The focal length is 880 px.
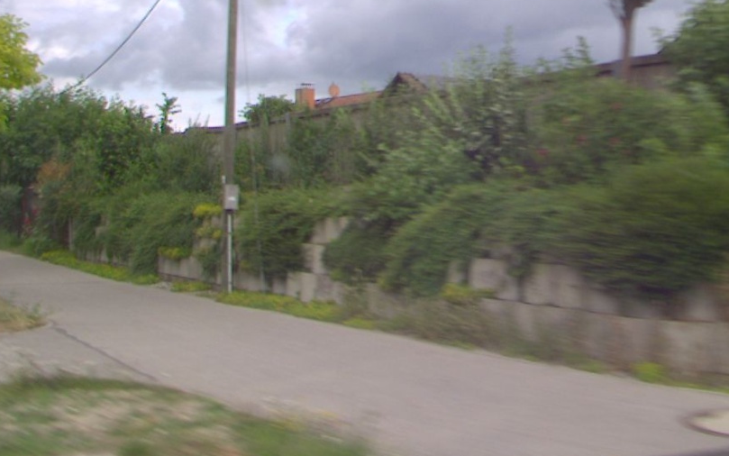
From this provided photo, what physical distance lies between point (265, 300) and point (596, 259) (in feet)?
20.7

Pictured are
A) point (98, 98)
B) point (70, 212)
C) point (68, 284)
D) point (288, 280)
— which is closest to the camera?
point (288, 280)

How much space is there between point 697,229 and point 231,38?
9.64 metres

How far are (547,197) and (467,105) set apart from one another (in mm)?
3708

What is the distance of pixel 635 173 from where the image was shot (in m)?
7.79

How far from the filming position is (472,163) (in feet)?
37.9

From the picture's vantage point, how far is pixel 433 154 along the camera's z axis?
37.6 ft

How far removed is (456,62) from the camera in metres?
12.6

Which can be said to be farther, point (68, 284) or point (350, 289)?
point (68, 284)

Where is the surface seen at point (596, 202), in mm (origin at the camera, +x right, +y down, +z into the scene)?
(2149, -223, 7950)

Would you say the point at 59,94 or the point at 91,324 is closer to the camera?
the point at 91,324

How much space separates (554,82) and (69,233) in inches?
675

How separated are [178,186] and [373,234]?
10257 mm

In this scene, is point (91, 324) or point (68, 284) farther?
point (68, 284)

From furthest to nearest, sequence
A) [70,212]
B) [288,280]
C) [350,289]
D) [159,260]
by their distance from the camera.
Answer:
[70,212] → [159,260] → [288,280] → [350,289]

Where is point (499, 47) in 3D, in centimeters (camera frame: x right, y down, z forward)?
(188, -240, 1202)

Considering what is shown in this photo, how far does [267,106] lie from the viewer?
1964cm

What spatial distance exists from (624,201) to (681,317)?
1132mm

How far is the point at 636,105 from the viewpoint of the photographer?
9.21 meters

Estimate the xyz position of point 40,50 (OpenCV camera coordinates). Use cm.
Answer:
(-492, -265, 1430)

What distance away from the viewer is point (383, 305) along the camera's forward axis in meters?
10.8

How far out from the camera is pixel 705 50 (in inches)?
361

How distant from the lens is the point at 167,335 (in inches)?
372
